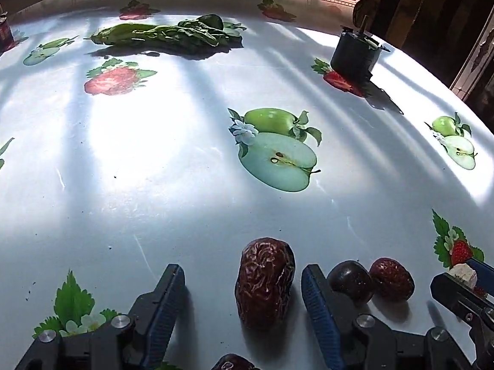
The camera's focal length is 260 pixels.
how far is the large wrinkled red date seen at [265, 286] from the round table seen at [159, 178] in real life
about 9.3cm

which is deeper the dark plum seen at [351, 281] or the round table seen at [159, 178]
the round table

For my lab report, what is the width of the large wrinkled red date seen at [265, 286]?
about 2.5cm

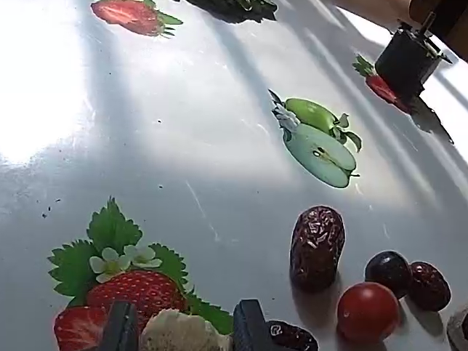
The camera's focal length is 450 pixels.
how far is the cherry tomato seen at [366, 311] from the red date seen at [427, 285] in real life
about 6.3cm

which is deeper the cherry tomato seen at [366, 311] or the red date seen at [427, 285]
the red date

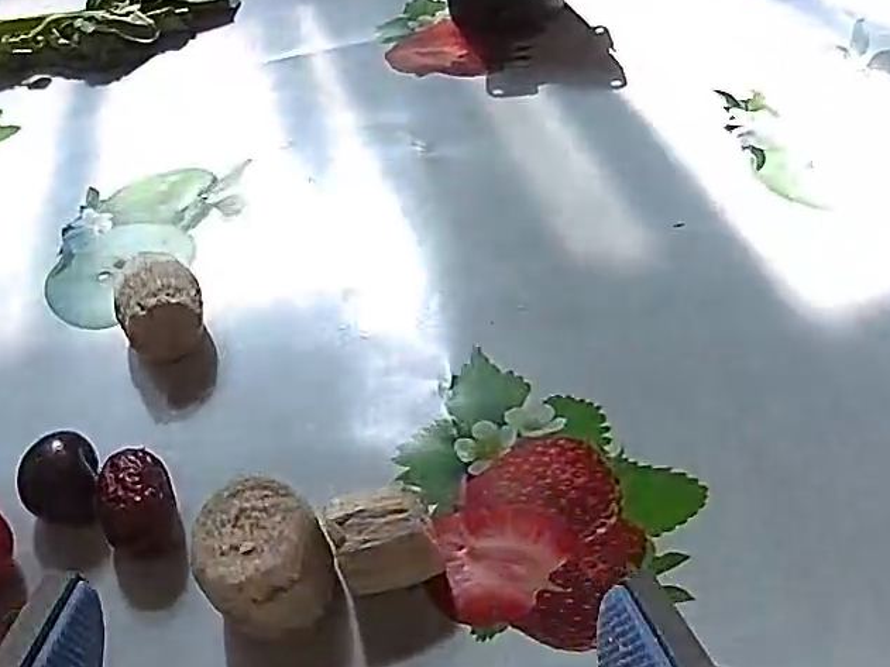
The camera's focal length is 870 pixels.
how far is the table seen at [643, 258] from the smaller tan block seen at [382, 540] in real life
about 13.2cm

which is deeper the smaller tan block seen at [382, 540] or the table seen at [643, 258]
the table

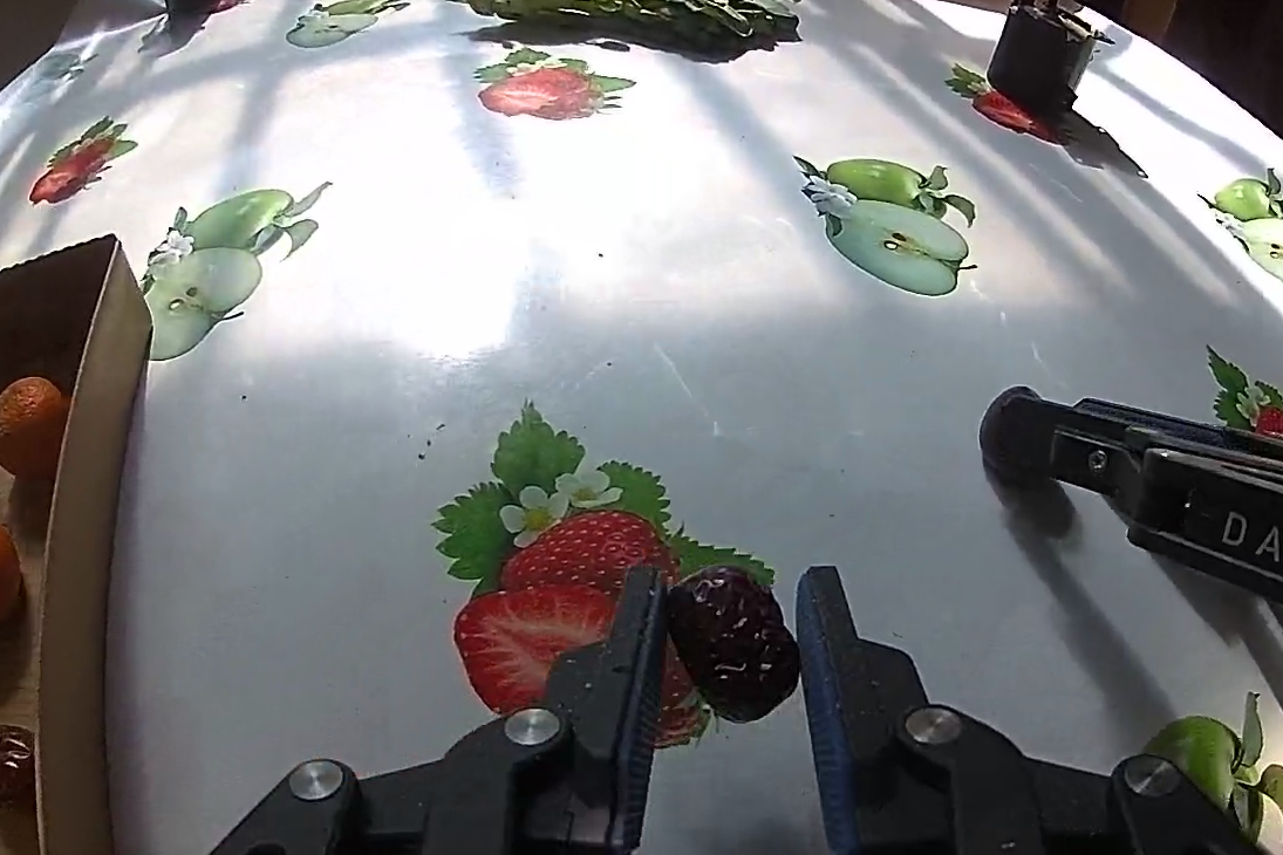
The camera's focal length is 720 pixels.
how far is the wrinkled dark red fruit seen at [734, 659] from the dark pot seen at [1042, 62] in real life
about 39.1cm

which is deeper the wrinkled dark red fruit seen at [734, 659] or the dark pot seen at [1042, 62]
the dark pot

